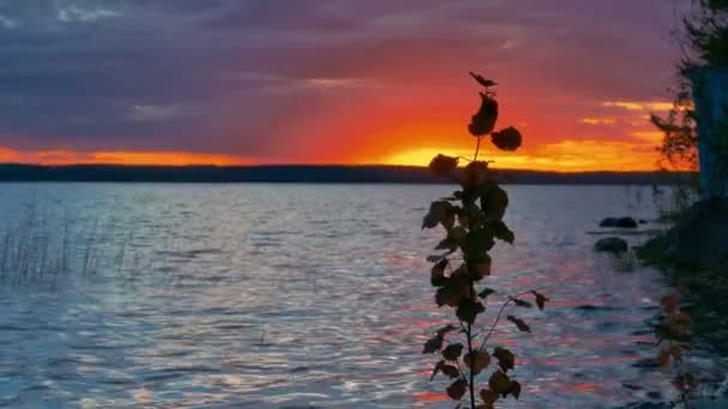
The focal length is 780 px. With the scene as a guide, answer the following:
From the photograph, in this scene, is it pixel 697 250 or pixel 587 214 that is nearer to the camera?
pixel 697 250

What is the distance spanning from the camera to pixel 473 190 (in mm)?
4098

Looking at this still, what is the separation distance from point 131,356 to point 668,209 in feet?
84.8

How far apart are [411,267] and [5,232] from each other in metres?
24.9

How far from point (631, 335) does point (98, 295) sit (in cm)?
1250

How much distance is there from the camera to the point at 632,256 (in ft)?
88.8

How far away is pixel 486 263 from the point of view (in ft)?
13.4

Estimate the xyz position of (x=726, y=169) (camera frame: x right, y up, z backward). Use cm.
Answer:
(1109, 108, -2395)

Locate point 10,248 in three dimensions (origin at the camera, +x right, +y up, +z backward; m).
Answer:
(-14.46, -1.79, -31.97)

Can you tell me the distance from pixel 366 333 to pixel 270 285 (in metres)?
8.15

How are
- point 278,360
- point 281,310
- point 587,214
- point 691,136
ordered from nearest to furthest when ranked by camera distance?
point 278,360, point 281,310, point 691,136, point 587,214

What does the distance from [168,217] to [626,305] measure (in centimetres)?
5767

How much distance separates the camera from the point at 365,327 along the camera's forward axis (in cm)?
1471

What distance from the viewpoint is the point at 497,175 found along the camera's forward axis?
4.17m

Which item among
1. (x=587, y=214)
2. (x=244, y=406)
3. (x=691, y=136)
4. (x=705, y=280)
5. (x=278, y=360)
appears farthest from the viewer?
(x=587, y=214)

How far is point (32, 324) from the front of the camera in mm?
14945

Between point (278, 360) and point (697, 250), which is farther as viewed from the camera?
point (697, 250)

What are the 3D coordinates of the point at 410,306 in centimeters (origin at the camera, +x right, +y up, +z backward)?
(102, -227, -1733)

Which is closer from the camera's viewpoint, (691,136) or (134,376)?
(134,376)

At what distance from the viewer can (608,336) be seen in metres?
13.4

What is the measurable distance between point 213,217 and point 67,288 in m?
49.8

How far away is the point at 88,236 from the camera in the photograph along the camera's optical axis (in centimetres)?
4162

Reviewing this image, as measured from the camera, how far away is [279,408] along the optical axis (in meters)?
9.10
